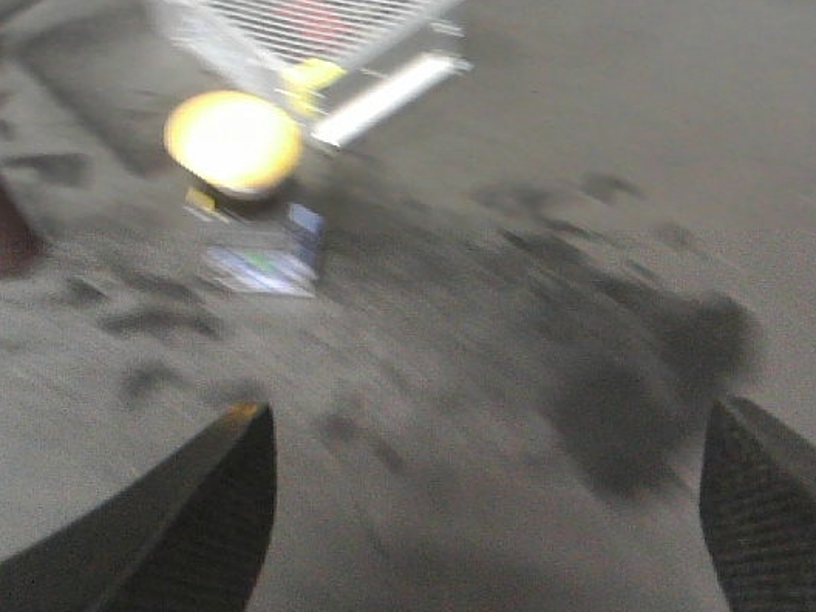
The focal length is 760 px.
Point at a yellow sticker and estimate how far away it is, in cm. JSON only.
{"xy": [314, 74], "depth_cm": 33.9}
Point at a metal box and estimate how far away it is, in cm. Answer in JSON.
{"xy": [300, 11], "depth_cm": 36.5}
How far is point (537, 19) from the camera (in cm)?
43.7
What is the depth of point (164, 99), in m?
0.377
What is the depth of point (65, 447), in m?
0.272
